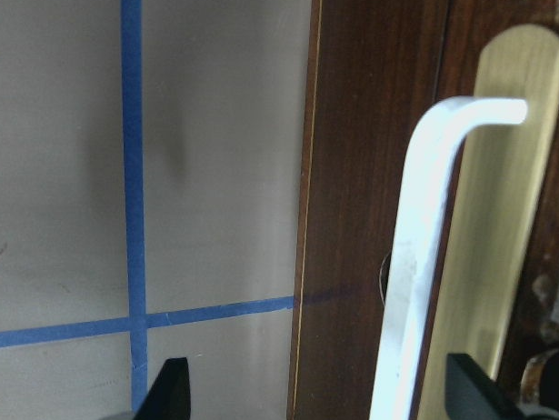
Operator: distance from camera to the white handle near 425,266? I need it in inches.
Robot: 5.0
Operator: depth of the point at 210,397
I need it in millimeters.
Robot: 305
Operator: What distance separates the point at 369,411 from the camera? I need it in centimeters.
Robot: 22.7
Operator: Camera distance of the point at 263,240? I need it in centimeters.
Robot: 28.6
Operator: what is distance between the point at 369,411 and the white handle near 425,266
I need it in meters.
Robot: 0.137
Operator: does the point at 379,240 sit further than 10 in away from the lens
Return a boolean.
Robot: false
